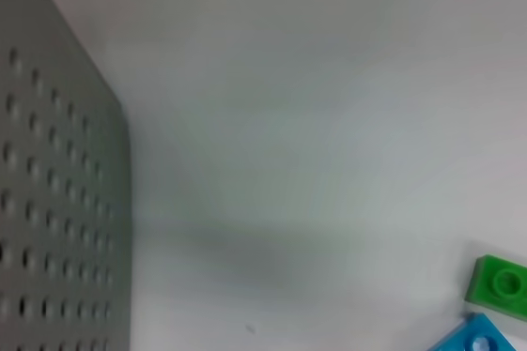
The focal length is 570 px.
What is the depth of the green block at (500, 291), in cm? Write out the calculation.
Physical size ≈ 1.6 cm
Edges: (495, 309), (510, 262)
Apparent size = sqrt((510 - 495)^2 + (309 - 262)^2) = 49 px
Depth = focal length * physical size / apparent size = 570 * 1.6 / 49 = 18.6 cm
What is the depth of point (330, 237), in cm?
20.2
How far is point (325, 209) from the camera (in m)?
0.204
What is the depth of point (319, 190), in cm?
20.6
